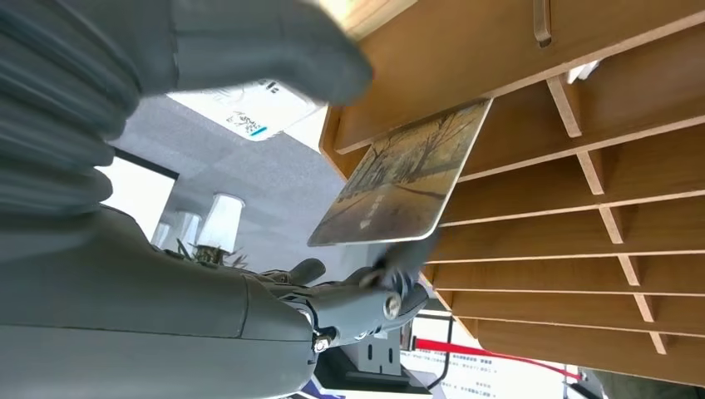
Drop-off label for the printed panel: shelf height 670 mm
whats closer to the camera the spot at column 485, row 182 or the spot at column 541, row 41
the spot at column 541, row 41
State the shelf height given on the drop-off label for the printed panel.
670 mm
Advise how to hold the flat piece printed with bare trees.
Grip it gently by its edges
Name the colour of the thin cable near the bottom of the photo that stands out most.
Red
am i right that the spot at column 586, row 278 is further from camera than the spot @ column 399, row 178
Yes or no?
yes
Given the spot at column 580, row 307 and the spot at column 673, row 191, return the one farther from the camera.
the spot at column 580, row 307
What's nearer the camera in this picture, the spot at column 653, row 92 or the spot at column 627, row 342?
the spot at column 653, row 92
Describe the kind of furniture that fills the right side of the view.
Wooden shelving with many compartments
